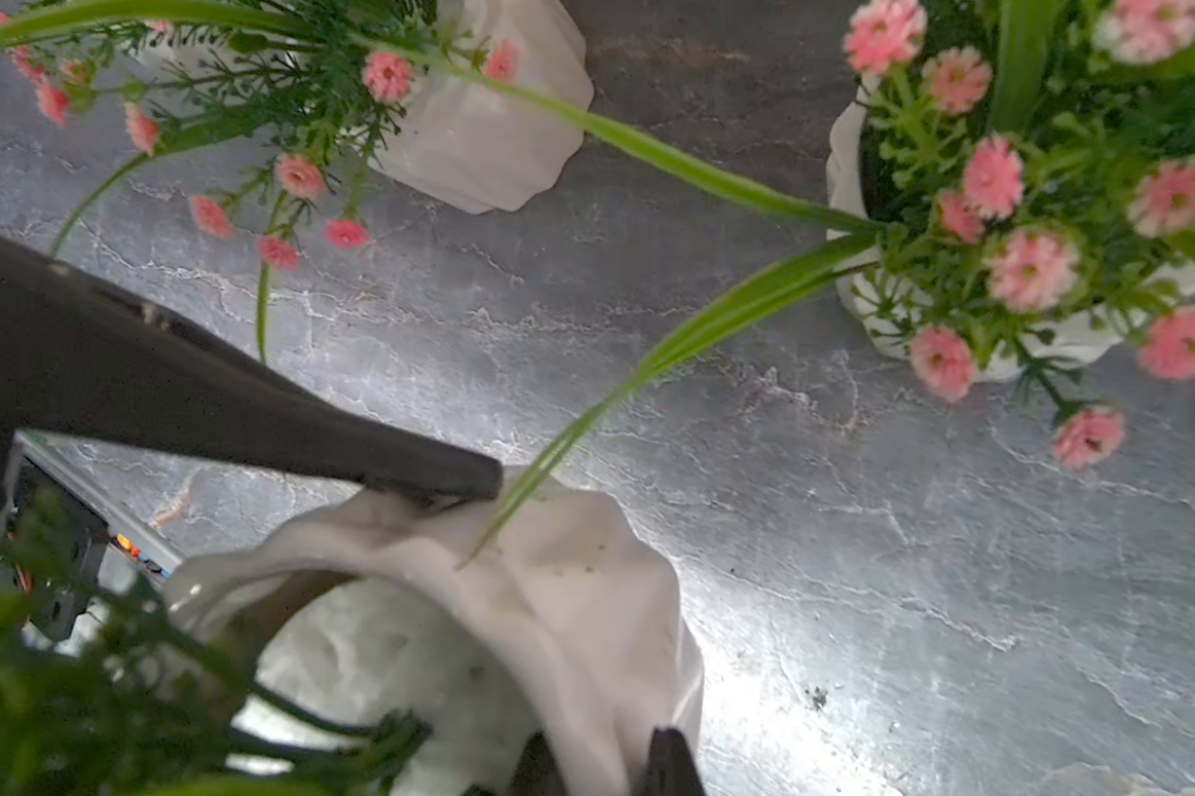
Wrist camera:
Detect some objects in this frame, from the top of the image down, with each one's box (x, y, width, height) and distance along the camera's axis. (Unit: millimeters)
1. pink flower plant: [922, 46, 71, 70]; 115 mm
2. pink flower plant: [909, 326, 67, 77]; 106 mm
3. pink flower plant: [1053, 406, 73, 65]; 105 mm

